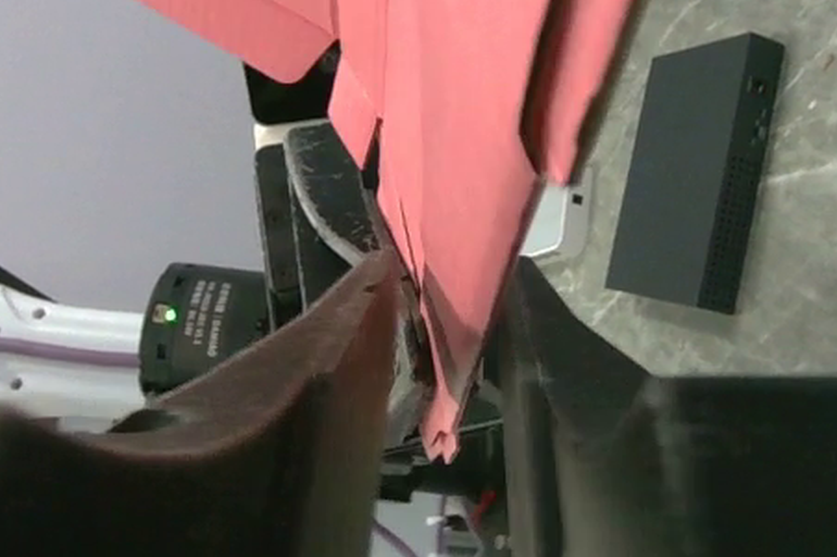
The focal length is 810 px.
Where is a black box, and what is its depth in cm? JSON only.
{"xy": [704, 130], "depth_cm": 47.0}
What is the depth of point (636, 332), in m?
0.526
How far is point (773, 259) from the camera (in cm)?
42.8
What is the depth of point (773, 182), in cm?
44.3
